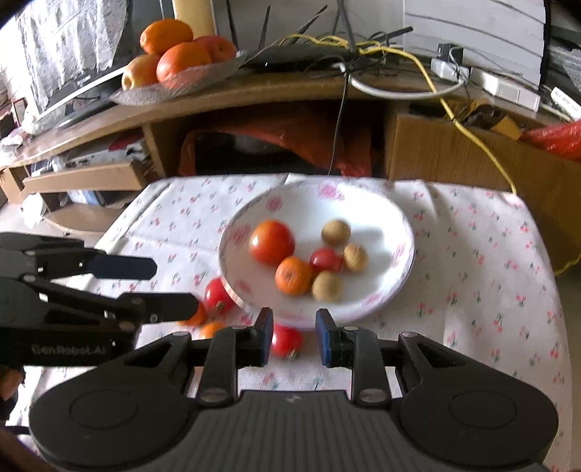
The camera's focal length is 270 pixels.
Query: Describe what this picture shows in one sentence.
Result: A black gripper reaches over a table with a patterned cloth, where a white bowl holds round produce and more pieces lie beside it, with a cluttered wooden shelf behind.
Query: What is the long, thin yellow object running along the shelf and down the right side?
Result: It is a yellow cable.
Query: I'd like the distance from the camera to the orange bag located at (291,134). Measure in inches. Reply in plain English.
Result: The orange bag located at (291,134) is at a depth of 16.3 inches.
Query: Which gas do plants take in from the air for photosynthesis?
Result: Carbon dioxide
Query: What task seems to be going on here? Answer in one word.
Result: Sorting
